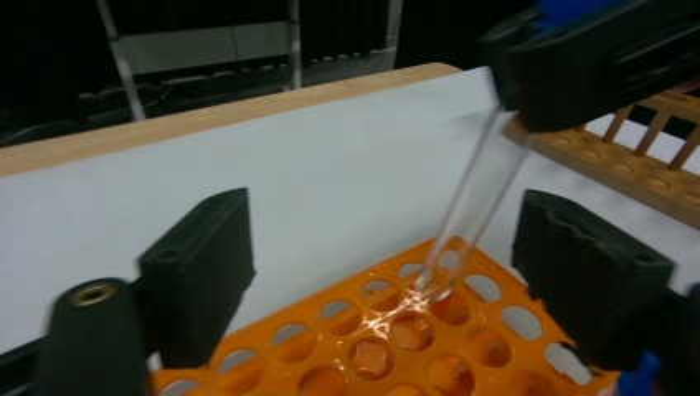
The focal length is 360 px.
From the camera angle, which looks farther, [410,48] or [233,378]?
[410,48]

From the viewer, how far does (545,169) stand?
0.35 meters

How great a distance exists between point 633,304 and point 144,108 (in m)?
2.02

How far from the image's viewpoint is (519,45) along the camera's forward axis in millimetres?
89

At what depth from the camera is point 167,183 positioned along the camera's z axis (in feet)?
0.99

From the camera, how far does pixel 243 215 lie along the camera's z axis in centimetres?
8.9

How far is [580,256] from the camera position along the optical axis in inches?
2.86

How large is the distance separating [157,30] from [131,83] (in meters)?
0.34

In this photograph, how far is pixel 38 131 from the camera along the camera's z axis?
59.73 inches

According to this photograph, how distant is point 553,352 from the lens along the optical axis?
19.9 cm

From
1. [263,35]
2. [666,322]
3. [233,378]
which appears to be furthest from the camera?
[263,35]

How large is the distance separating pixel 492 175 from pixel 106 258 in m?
0.24

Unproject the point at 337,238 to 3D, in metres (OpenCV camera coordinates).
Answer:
(-0.009, 0.029, 0.263)

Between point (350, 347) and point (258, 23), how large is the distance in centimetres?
177.1

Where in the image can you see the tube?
(469, 216)

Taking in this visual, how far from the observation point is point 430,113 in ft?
1.45

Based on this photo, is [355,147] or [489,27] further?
[489,27]

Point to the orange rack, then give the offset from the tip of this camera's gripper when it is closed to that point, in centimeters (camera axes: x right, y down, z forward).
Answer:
(364, 330), offset (-0.4, 4.9, 3.8)

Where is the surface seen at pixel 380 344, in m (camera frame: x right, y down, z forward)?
(0.013, 0.060, 0.149)
